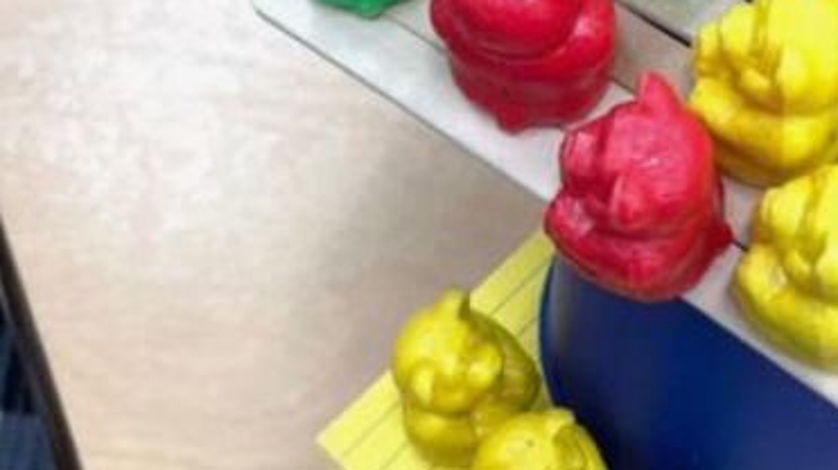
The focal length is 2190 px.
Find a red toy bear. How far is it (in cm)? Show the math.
Position in the image: (640, 197)
Opposite edges: (638, 299), (644, 75)
Apparent size = √((644 - 638)² + (299 - 75)²) = 224 px
Actual size ≈ 2.9 cm
Distance = focal length × actual size / apparent size = 2190 × 2.9 / 224 = 28.4 cm
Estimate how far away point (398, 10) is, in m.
0.324
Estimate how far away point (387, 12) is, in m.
0.324
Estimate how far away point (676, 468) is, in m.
0.351
